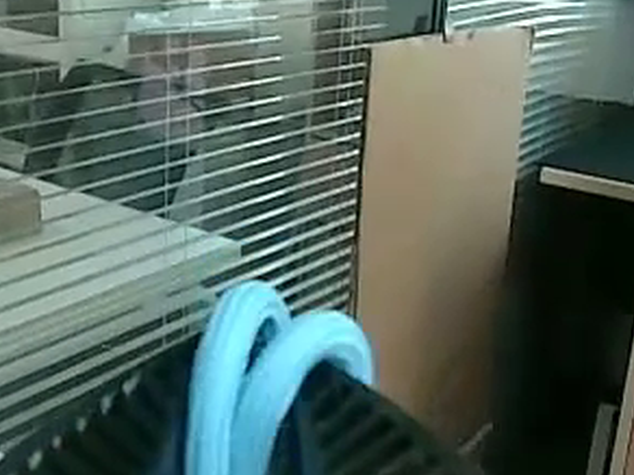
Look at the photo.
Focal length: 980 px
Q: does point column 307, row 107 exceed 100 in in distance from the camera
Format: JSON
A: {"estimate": false}
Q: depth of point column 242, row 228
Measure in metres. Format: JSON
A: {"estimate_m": 1.099}
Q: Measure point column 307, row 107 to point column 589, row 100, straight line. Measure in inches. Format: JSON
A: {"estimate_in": 36.6}
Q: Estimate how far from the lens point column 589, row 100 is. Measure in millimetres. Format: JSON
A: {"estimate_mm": 1893}
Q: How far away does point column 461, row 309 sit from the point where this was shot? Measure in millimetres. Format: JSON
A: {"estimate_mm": 1540}
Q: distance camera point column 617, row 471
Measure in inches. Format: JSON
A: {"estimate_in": 50.0}
